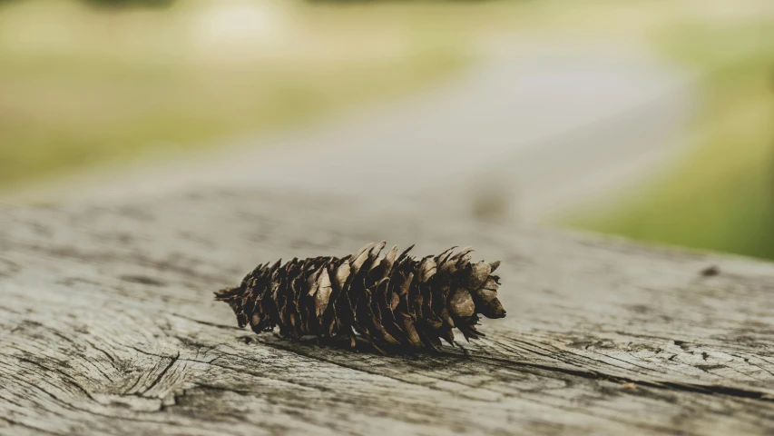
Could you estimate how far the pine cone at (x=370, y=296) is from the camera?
26.1 cm
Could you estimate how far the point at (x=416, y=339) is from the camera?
26.1 cm
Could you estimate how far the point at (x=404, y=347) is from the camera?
26.4 cm
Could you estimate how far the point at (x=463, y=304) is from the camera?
25.7 cm
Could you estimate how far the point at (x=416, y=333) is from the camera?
26.1 cm
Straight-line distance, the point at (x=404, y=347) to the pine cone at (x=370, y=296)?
1.6 cm
